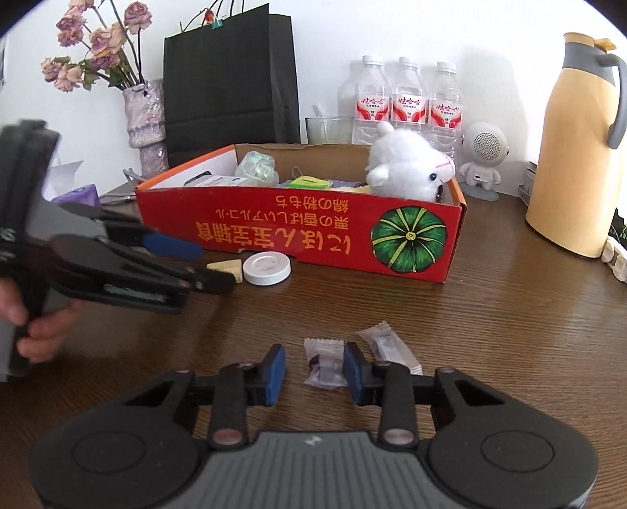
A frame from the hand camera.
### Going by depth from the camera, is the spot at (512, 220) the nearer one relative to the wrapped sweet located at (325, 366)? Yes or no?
No.

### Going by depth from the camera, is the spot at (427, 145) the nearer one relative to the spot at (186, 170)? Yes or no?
Yes.

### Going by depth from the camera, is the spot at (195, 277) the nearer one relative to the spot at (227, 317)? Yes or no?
Yes.

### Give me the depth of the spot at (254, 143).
45.2 centimeters.

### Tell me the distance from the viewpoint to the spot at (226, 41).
35.7 centimeters.

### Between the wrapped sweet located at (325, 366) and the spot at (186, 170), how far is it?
32.6 centimeters.

